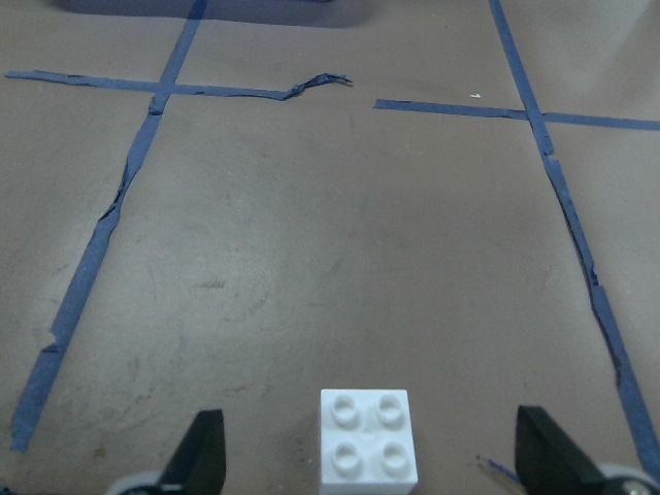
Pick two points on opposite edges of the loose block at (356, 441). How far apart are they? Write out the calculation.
Physical size ≈ 3.2 cm
Endpoints: (320, 441), (413, 441)
Apparent size = 413 − 320 = 93 px
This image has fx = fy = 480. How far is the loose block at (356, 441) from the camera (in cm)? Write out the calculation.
Depth = focal length × physical size ÷ apparent size = 480 × 3.2 ÷ 93 = 16.5 cm
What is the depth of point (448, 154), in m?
0.287
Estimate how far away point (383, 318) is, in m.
0.216
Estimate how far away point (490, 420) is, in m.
0.192
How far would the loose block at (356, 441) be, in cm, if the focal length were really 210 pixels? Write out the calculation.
Depth = focal length × physical size ÷ apparent size = 210 × 3.2 ÷ 93 = 7.2 cm
